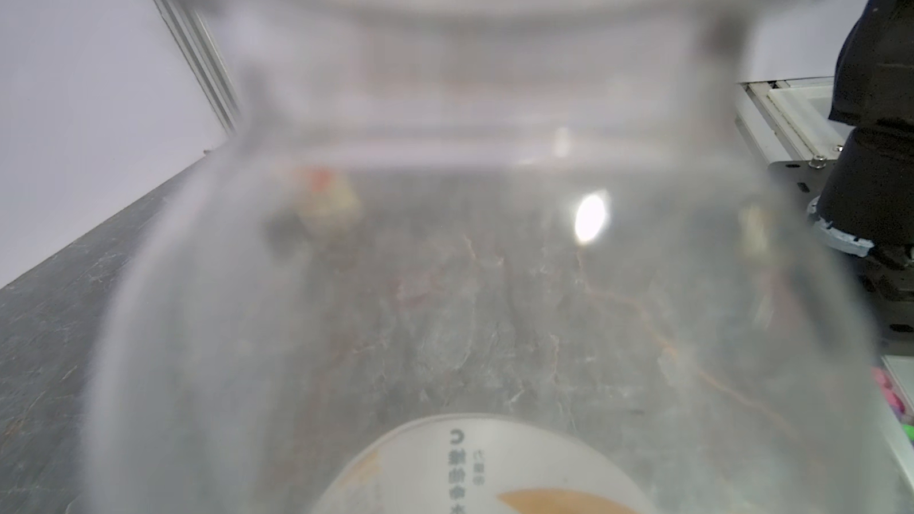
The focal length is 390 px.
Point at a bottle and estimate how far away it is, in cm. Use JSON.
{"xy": [482, 259], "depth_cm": 31.0}
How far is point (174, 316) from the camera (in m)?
0.313
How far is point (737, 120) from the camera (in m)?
0.428
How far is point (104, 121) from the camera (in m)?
0.497
